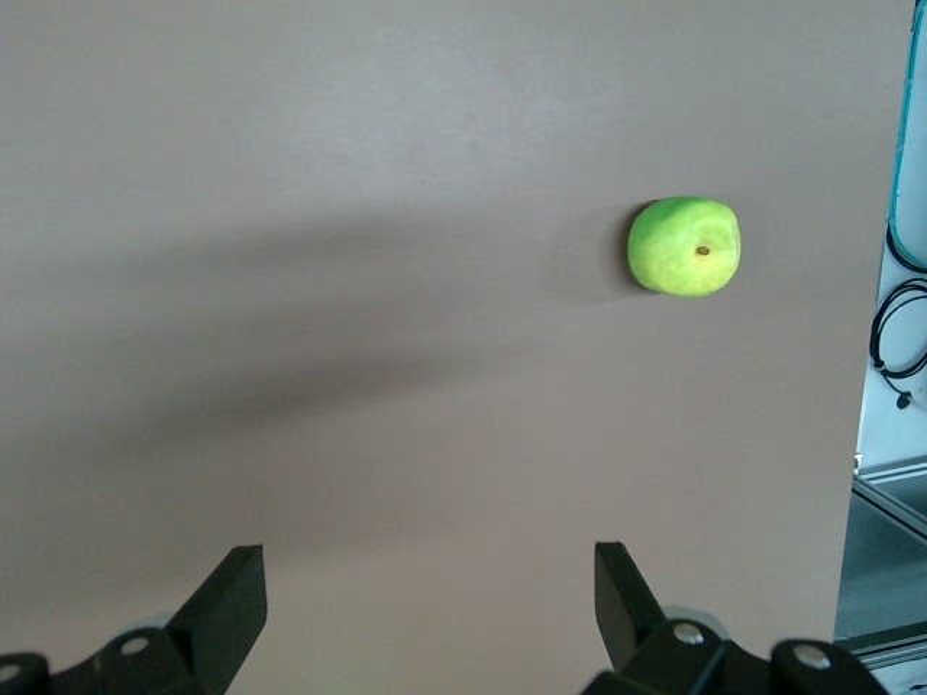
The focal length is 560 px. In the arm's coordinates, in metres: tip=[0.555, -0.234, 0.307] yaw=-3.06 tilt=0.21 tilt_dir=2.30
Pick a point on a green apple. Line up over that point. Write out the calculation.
Green apple: at (684, 239)
Spot straight below the gripper: (400, 317)
Error right in the image ~ 0.210 m
Error up in the image ~ 0.063 m
Image right, in the arm's axes = (cos(yaw), sin(yaw)) = (cos(-3.06), sin(-3.06)) = (-0.997, -0.082)
Image up, in the arm's axes = (-sin(yaw), cos(yaw)) = (0.082, -0.997)
Move = error right * image right + error up * image up = 0.210 * (-0.997, -0.082) + 0.063 * (0.082, -0.997) = (-0.204, -0.080) m
New position = tip + move = (0.555, -0.234) + (-0.204, -0.080) = (0.351, -0.314) m
Length of the move = sqrt((-0.204)**2 + (-0.080)**2) = 0.219 m
Lined up before moving (within 0.02 m)? 0.219 >= 0.02, so no
